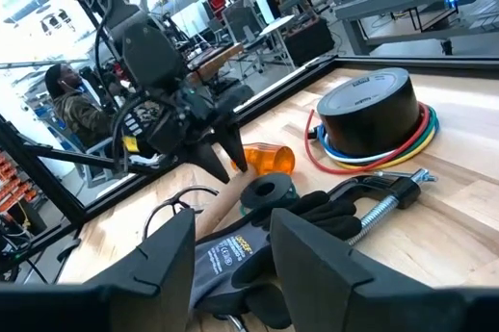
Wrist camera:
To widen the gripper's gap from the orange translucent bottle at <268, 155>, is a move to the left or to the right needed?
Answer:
left
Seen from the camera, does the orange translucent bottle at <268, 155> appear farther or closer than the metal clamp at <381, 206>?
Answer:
farther
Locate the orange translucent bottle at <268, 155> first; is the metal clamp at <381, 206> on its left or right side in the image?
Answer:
right
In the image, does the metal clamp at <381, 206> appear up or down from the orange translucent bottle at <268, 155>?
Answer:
down
